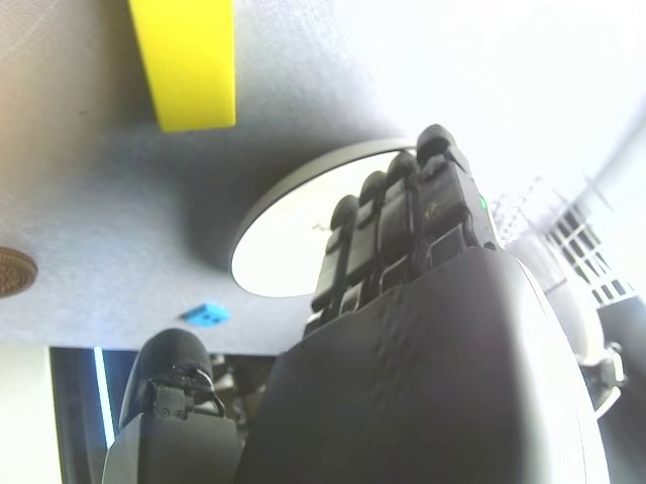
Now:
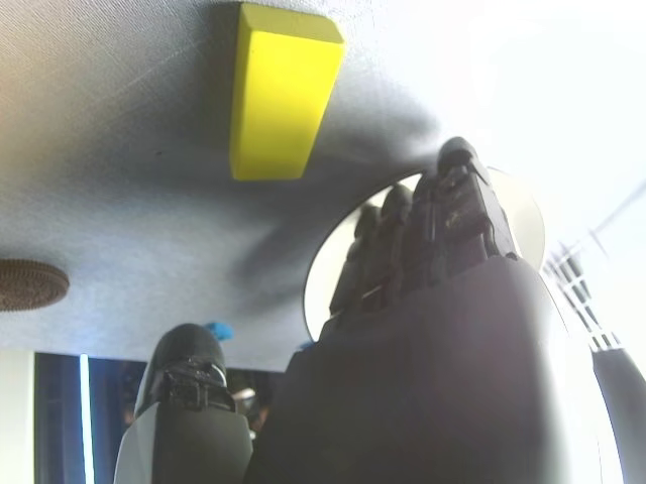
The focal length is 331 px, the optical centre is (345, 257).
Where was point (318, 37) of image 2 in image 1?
out of view
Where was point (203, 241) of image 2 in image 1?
[163, 213]
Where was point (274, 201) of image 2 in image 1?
[224, 161]
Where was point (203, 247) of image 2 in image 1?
[165, 220]
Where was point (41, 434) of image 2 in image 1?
[63, 432]
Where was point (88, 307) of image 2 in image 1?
[67, 293]
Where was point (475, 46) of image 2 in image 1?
out of view
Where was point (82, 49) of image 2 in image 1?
out of view
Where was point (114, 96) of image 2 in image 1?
[14, 51]
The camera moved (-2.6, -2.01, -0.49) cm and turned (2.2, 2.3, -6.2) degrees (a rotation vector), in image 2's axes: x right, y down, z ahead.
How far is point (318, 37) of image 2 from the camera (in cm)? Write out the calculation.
Match in image 1: out of view, so can't triangulate
Depth ≈ 9.3 cm
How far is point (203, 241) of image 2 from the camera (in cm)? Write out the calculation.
Match in image 1: (163, 213)
Lens distortion: small
With the camera's turn undone = (163, 213) rotated by (-2.2, -2.3, 6.2) degrees = (152, 205)
Shift in x = 152 - 203 = -51 px
Pixels from centre = 152 - 345 = -193 px
Depth = (focal length · move right - pixels from centre · move ahead) / shift = (331 · (-2.6) - (-193) · (-0.49)) / (-51) = (-860.6 - 94.57) / (-51) = -955.17 / (-51) = 18.7 cm
